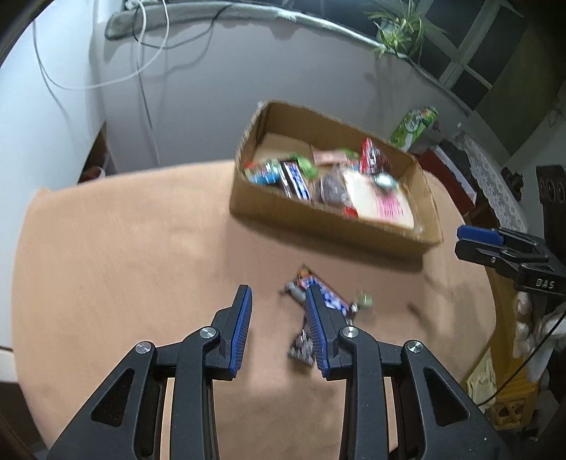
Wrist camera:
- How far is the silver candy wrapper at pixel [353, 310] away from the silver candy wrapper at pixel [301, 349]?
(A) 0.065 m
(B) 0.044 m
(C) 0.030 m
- (A) 0.065 m
